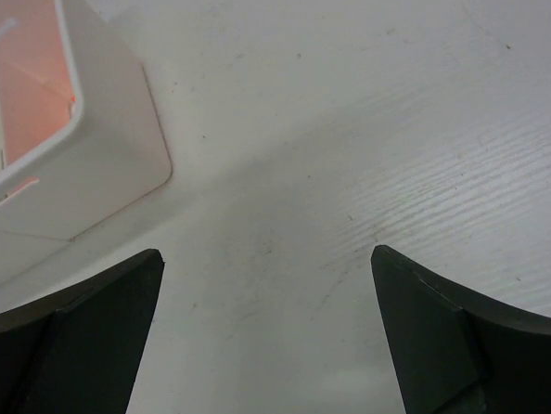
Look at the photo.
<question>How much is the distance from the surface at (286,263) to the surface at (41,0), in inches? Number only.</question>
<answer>9.4</answer>
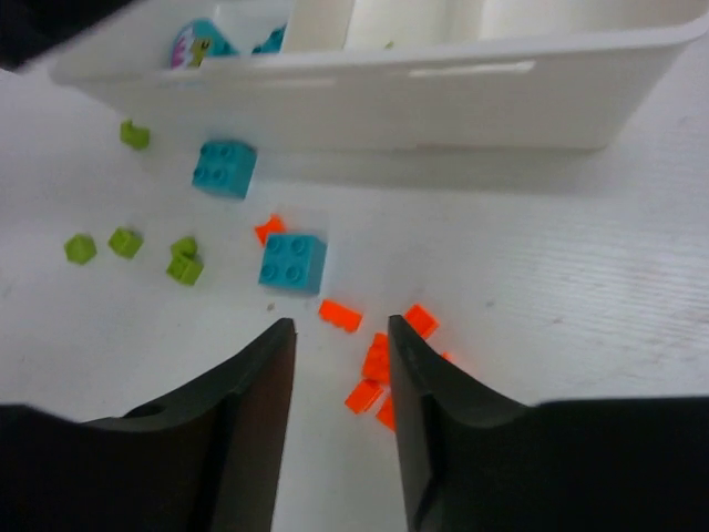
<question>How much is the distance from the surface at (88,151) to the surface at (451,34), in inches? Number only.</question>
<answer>11.9</answer>
